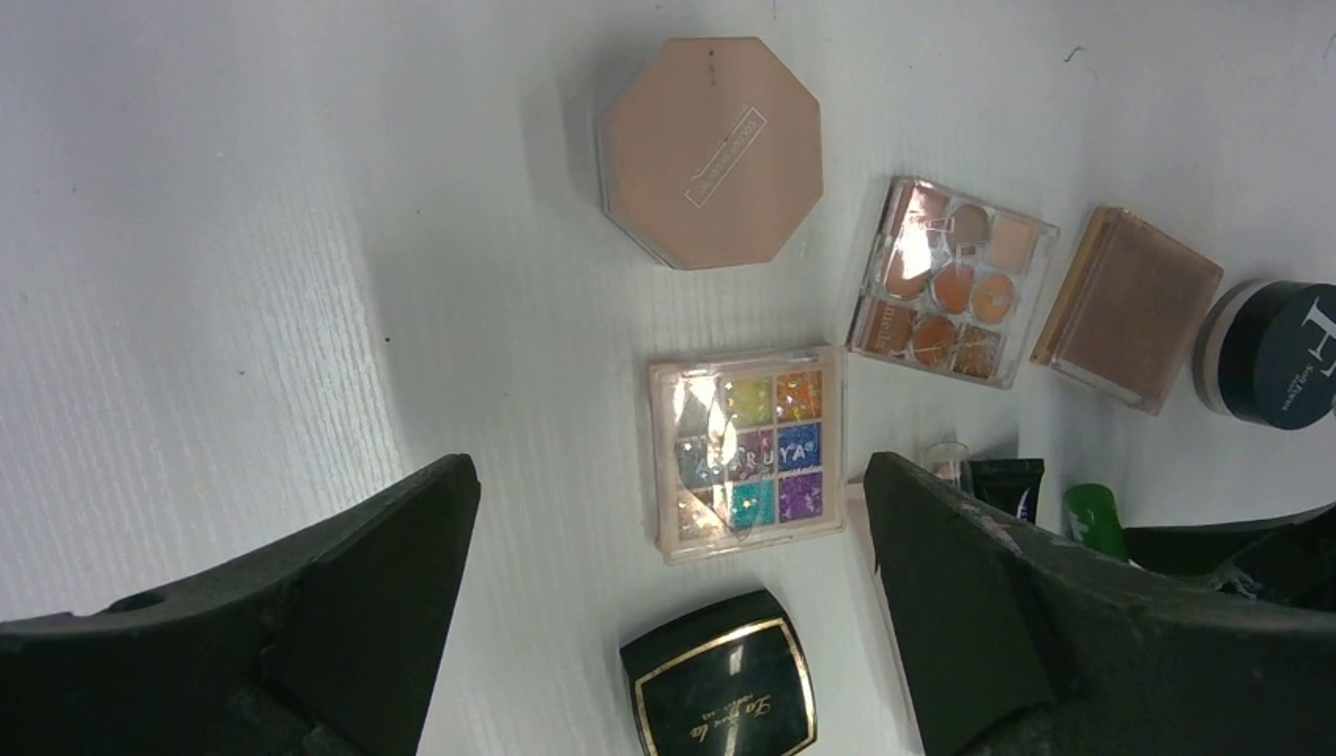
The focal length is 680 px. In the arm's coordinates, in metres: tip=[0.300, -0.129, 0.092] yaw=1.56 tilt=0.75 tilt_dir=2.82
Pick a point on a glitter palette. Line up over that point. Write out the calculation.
Glitter palette: pixel (749, 410)
Going straight down, the gripper lands at: (605, 394)
Gap right in the picture: about 0.050 m
Gap up in the picture: about -0.008 m
Picture right, in the arm's axes = (cos(yaw), sin(yaw)) = (cos(1.56), sin(1.56)) = (0.011, 1.000)
Picture up, in the arm's axes = (-sin(yaw), cos(yaw)) = (-1.000, 0.011)
Move = gap right * picture right + gap up * picture up = 0.050 * (0.011, 1.000) + (-0.008) * (-1.000, 0.011) = (0.009, 0.050) m
Target = tip + move = (0.300, -0.129) + (0.009, 0.050) = (0.309, -0.079) m
Length of the move = sqrt(0.009^2 + 0.050^2) = 0.051 m
Lined up already (within 0.02 m)? 0.051 >= 0.02, so no
